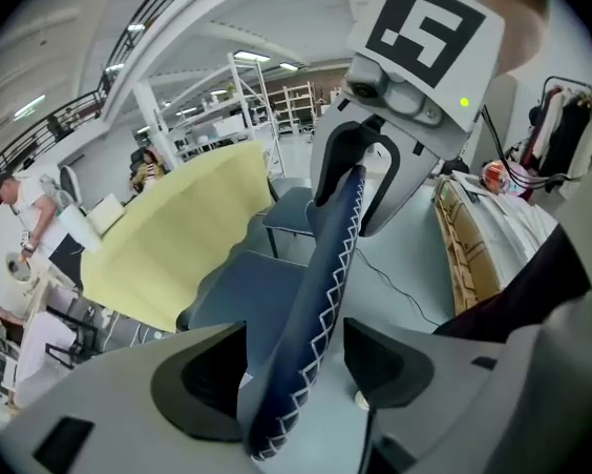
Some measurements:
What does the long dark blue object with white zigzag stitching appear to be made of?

It appears to be made of leather or a leather-like material.

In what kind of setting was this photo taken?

A large indoor workshop or studio

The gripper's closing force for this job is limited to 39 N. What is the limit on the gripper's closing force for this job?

The gripper's closing force is limited to 39 N.

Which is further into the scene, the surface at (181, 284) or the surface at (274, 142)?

The surface at (274, 142)

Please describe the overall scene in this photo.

A dark blue item with white zigzag stitching is held up in the foreground between grey and black gripper parts, with a black and white square marker above it. Behind it are blue seats and a large pale yellow surface in a bright indoor space with shelving. People are visible on the left, and clothes hang from a rack on the right.

